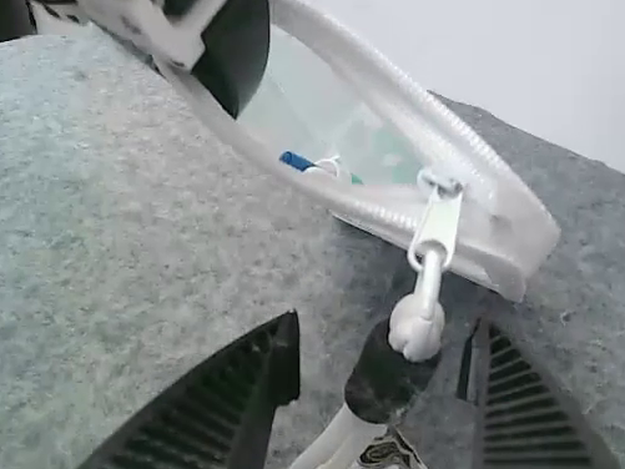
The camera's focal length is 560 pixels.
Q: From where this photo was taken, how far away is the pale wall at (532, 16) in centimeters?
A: 41.0cm
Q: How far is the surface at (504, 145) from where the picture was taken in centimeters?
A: 42.9cm
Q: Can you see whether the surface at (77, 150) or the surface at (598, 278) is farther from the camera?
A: the surface at (77, 150)
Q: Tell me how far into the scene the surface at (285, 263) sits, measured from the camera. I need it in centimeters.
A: 31.5cm
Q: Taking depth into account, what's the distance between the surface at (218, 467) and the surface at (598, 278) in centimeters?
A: 29.2cm
